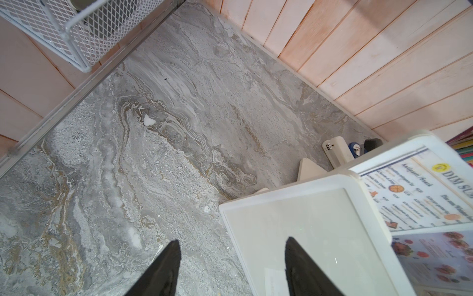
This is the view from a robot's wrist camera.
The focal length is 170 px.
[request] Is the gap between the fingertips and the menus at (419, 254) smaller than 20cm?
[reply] no
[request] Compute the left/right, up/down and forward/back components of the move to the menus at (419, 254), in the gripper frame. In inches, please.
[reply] Measured from the fingertips in the gripper frame, the menus at (419, 254) lies 13.4in right, 8.0in down and 4.9in forward.
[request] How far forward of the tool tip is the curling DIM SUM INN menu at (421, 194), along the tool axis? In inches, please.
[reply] The curling DIM SUM INN menu at (421, 194) is 3.9in ahead.
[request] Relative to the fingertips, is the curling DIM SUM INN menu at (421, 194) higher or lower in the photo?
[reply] The curling DIM SUM INN menu at (421, 194) is higher in the photo.
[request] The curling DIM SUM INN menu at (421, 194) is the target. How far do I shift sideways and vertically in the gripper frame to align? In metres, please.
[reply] In the tool frame, pointing the fingers straight at the curling DIM SUM INN menu at (421, 194) calls for a shift of 0.237m right and 0.050m down.
